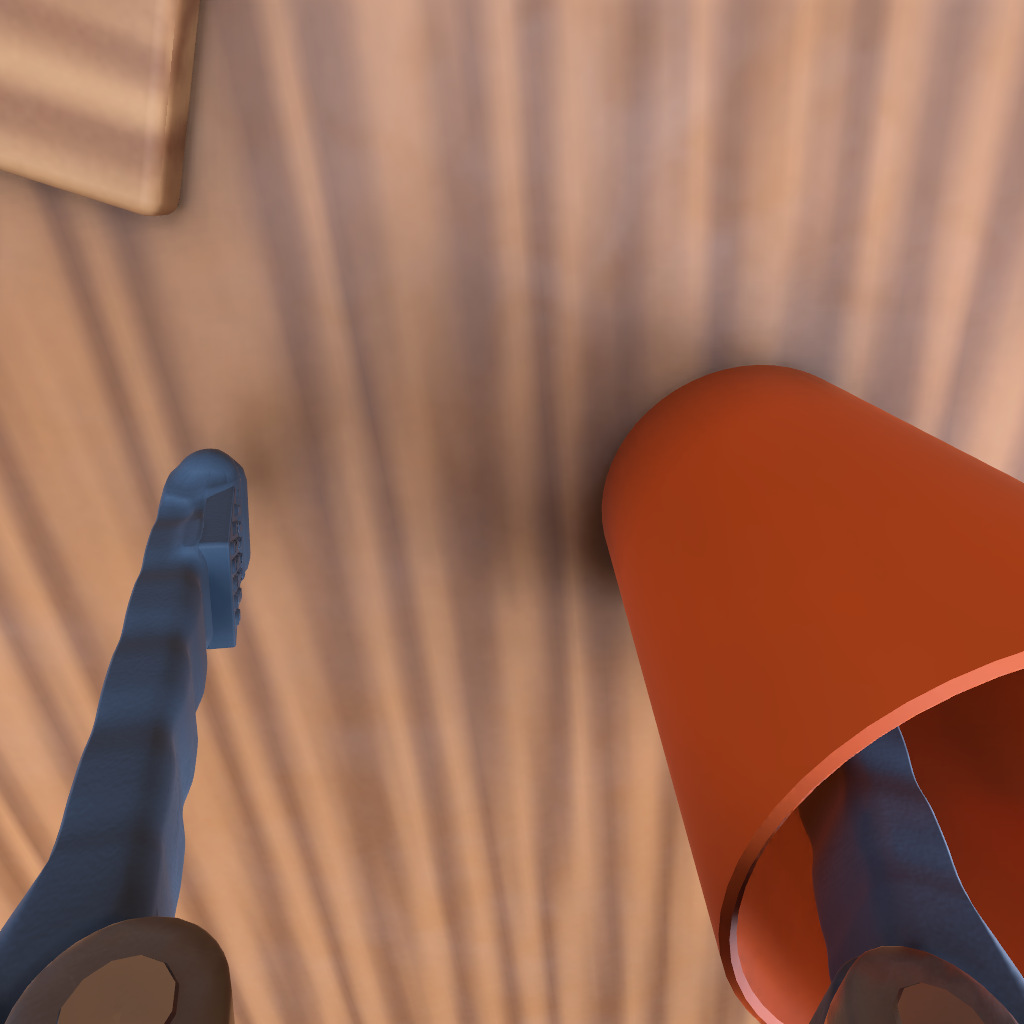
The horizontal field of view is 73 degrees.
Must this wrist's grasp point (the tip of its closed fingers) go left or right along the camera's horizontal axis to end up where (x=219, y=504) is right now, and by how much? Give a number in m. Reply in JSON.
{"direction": "left", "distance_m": 0.059}

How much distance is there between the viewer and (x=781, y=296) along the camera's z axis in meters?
0.185

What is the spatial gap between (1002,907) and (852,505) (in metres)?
0.089

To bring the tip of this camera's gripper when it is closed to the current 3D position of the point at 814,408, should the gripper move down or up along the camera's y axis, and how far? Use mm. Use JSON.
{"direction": "up", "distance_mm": 28}

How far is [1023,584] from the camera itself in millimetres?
85

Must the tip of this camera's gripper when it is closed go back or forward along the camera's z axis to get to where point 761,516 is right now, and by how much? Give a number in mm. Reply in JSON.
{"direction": "back", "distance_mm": 54}

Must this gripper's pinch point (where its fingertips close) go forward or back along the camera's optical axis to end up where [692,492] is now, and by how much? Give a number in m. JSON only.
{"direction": "back", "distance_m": 0.030}

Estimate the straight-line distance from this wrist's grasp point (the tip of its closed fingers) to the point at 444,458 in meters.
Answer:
0.037

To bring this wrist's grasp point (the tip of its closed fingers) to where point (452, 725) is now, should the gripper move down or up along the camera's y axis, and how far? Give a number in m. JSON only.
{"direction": "down", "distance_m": 0.072}

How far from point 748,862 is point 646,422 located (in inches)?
4.91

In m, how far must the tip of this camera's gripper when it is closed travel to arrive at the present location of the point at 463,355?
0.051

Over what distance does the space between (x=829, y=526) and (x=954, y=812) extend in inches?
3.43

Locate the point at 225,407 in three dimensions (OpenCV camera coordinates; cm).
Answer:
(-8.0, -2.9, 19.3)

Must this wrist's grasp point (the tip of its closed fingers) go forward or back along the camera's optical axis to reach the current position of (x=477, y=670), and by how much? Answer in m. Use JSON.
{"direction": "forward", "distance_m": 0.061}

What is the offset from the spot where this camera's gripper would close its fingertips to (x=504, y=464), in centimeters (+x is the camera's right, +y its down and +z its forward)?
(0.0, -1.9, 2.7)

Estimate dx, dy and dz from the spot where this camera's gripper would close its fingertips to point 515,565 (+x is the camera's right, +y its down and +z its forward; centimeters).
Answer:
(0.4, 1.2, 4.3)

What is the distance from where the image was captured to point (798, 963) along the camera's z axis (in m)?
0.122

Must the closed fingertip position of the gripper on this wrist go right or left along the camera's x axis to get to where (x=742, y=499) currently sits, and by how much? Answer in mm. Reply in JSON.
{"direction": "right", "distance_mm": 46}

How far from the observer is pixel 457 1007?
0.325m

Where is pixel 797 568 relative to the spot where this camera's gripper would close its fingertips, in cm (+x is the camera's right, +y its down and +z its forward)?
(4.7, 0.3, -7.0)
